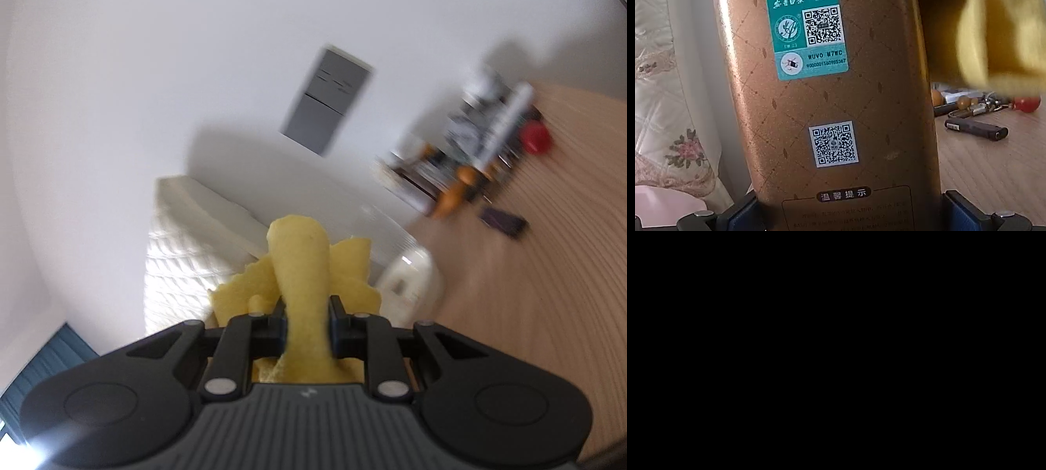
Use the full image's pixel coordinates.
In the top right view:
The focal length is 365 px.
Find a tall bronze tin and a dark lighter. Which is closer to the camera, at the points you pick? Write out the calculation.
Tall bronze tin: at (829, 88), depth ~ 10.6 cm
Dark lighter: at (975, 128), depth ~ 41.6 cm
Compare the depths: 10.6 < 41.6
Closer to the camera: tall bronze tin
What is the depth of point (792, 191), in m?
0.113
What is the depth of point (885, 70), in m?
0.105
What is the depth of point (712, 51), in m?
0.603
